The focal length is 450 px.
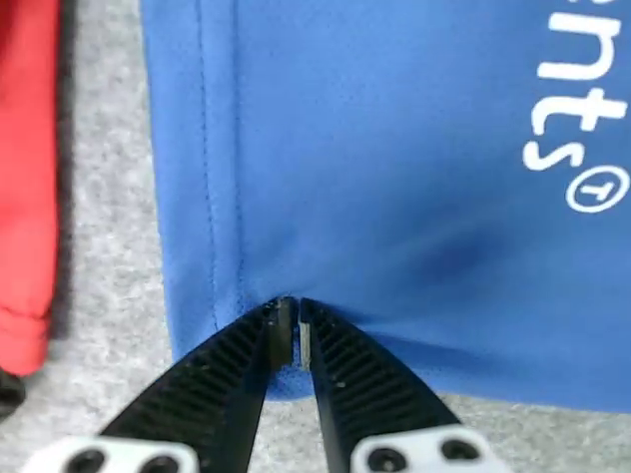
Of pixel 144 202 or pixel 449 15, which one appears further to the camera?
pixel 144 202

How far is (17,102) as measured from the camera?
9.6 cm

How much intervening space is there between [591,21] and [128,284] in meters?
0.124

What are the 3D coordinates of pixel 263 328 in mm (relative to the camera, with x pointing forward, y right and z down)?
(109, -13, 22)

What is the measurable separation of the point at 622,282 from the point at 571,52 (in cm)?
6.1

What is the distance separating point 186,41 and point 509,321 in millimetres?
106

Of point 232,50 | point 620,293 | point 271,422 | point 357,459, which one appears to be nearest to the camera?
point 357,459

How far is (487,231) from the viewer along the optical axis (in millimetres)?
113

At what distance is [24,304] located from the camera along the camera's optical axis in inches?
4.61

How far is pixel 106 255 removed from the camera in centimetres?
11.9

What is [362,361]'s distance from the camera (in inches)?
3.91

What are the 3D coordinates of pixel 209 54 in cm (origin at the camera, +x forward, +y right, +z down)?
(9.2, -2.2, -3.7)

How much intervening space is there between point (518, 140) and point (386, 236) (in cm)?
3.7

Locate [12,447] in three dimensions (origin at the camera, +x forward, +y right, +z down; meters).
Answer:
(0.152, -0.103, 0.071)

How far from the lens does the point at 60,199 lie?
11.1 cm

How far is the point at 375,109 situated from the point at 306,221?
0.031m

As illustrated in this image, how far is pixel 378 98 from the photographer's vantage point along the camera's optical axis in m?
0.098

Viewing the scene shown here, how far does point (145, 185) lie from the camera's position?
110 mm

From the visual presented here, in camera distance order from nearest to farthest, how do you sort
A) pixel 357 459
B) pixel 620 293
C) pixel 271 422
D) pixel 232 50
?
pixel 357 459 < pixel 232 50 < pixel 620 293 < pixel 271 422

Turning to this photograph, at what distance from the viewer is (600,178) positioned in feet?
0.351

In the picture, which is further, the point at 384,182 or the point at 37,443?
the point at 37,443

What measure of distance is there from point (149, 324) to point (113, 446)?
0.190 feet

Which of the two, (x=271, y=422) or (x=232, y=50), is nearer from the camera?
(x=232, y=50)
